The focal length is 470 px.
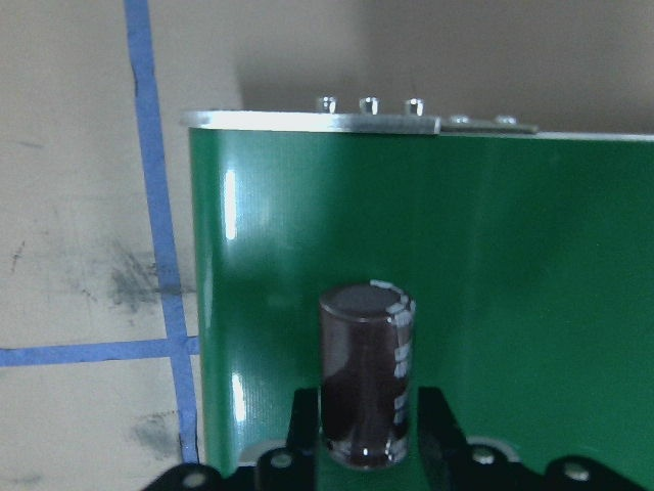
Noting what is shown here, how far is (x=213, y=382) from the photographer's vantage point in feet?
0.58

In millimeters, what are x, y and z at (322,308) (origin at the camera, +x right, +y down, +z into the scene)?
(-3, 19, 140)

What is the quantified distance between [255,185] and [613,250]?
0.13 meters

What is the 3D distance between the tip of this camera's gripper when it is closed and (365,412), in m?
0.03

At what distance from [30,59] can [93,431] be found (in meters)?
0.19

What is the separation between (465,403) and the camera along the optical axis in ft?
0.59

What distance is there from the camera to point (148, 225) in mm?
225

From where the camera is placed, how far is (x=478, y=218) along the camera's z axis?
16.3 cm

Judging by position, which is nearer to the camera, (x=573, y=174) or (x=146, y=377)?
(x=573, y=174)

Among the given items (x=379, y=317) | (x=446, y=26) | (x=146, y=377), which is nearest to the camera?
(x=379, y=317)

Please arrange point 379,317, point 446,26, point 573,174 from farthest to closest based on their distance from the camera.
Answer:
point 446,26 → point 573,174 → point 379,317

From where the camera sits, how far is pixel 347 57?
211 mm

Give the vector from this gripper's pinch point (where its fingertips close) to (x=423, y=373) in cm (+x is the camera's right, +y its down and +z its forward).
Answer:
(2.2, -1.1, 1.4)

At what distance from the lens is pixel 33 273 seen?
22.8 centimetres

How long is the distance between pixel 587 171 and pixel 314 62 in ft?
0.40

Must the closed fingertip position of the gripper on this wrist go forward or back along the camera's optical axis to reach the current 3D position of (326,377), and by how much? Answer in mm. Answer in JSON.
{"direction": "back", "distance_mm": 19}

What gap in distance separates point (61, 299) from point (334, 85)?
16.8cm

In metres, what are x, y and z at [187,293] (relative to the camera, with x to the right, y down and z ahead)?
(-0.072, 0.024, 0.235)

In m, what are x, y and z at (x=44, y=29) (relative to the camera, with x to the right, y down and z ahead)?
(-0.123, -0.092, 0.200)

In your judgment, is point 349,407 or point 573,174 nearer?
point 349,407

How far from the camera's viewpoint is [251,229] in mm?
159

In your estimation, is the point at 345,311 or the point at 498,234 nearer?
the point at 345,311

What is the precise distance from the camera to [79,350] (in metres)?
0.24

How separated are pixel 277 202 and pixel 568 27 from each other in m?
0.16

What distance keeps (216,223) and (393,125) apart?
0.07 metres

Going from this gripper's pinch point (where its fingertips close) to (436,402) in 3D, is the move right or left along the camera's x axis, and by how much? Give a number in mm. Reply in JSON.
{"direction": "right", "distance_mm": 21}

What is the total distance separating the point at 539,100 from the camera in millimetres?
220
